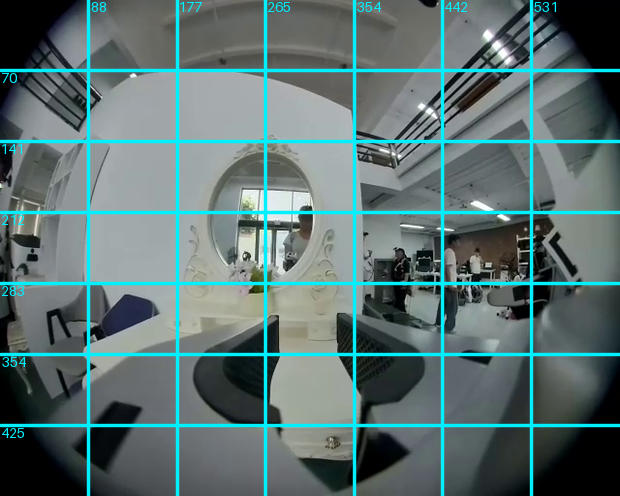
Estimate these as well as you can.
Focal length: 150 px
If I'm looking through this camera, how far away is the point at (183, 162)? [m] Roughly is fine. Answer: 0.54
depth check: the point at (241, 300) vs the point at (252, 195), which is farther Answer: point at (252, 195)
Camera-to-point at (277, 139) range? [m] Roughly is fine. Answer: 0.59
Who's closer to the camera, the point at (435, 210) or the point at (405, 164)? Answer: point at (405, 164)
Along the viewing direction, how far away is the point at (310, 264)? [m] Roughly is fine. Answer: 0.58
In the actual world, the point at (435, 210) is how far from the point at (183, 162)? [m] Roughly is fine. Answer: 5.49
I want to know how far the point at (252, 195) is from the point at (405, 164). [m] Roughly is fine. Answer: 2.99
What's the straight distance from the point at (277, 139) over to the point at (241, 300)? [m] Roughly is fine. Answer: 0.70
